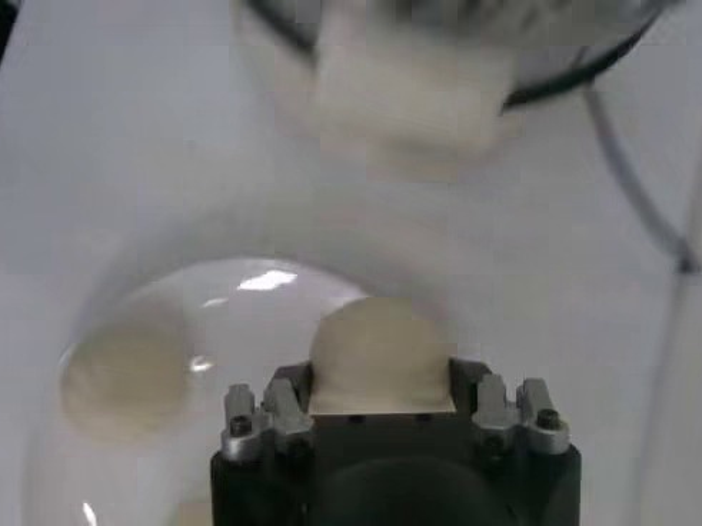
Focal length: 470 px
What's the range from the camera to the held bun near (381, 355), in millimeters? Approx. 227 mm.
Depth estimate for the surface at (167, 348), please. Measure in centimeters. Approx. 34.2 cm.
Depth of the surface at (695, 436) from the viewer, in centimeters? Approx. 38.9 cm.
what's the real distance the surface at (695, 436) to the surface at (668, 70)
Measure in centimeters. Approx. 32.7 cm.
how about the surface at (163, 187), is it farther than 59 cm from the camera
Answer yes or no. No.
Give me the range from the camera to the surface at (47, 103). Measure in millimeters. Approx. 371 mm.
